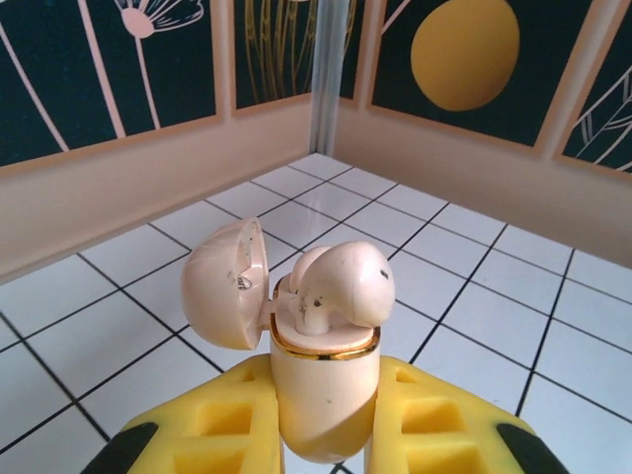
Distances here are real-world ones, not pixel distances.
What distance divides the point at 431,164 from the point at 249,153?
34.7 centimetres

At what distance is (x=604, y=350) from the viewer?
421 mm

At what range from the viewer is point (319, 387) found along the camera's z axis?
2.71 inches

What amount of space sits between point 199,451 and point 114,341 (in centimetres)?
37.4

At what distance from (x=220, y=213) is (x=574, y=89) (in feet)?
1.83

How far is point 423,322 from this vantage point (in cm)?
43.5

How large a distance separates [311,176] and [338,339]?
26.43 inches

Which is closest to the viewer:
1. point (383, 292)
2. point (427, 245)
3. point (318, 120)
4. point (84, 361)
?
point (383, 292)

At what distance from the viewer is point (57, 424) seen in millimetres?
307

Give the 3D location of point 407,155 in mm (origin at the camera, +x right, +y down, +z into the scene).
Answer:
(185, -166, 773)

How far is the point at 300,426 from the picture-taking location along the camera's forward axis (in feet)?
0.24

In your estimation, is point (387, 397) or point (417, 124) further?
point (417, 124)

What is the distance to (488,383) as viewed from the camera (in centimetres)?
37.2

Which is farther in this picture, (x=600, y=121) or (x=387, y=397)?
(x=600, y=121)

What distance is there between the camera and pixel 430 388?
7.4 cm

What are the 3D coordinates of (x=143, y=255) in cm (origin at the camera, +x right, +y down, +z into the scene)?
(-21.5, 2.0, 49.2)

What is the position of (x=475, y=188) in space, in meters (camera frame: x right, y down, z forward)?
(0.296, -0.094, 0.715)

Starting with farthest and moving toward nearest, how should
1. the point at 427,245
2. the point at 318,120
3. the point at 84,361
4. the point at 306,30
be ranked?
the point at 318,120 → the point at 306,30 → the point at 427,245 → the point at 84,361

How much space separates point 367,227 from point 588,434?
355 millimetres

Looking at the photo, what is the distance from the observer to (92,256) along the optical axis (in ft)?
1.58

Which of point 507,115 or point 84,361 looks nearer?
point 84,361

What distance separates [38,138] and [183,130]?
19.8cm

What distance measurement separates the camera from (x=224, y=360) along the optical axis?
1.213 feet
